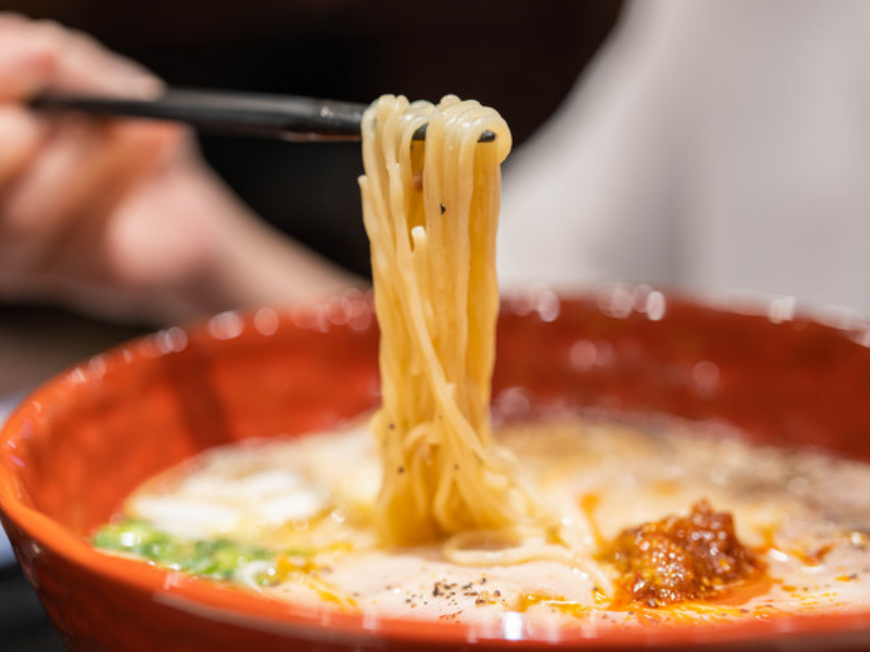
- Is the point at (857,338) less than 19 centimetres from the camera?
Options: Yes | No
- No
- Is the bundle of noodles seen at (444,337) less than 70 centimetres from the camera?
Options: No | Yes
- Yes
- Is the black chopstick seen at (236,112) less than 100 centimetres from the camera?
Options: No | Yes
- Yes
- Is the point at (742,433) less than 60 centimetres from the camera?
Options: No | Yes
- Yes
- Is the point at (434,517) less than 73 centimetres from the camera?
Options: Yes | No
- Yes
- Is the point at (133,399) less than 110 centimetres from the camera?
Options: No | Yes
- Yes
